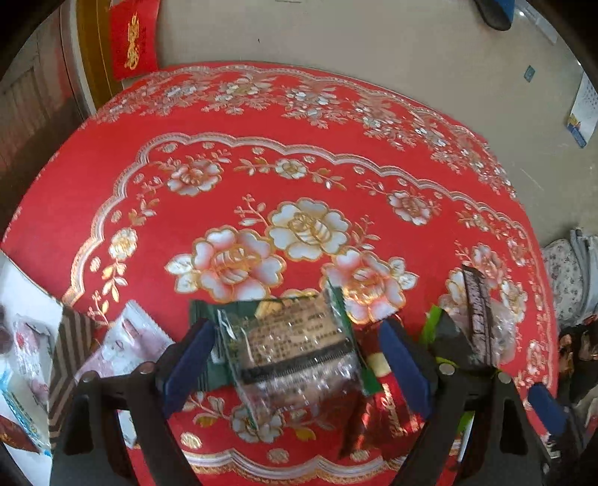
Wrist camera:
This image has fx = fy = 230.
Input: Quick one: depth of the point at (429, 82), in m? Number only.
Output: 0.326
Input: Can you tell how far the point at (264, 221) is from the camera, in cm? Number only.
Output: 16.6
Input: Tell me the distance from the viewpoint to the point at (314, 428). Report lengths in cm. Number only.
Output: 10.8
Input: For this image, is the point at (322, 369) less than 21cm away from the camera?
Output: yes
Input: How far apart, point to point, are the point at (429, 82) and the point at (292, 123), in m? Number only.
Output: 0.387
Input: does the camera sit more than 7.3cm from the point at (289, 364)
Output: yes
